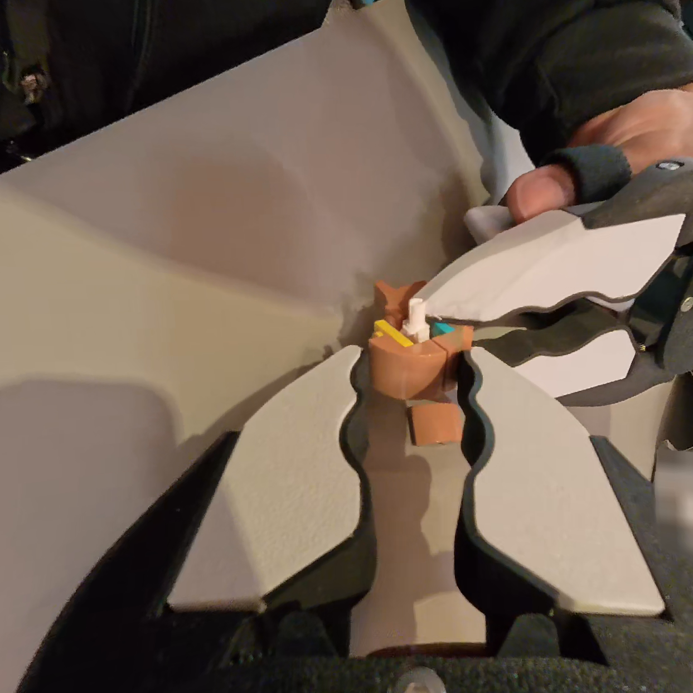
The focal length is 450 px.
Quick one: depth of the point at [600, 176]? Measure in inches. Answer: 5.6 inches
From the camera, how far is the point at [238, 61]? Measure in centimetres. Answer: 22.2 centimetres
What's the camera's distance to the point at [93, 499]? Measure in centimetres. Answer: 13.2 centimetres
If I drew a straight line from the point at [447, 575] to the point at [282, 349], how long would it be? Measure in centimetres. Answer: 10.6 centimetres
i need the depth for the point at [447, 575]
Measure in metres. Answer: 0.161 metres
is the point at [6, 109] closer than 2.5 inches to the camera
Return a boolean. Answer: False
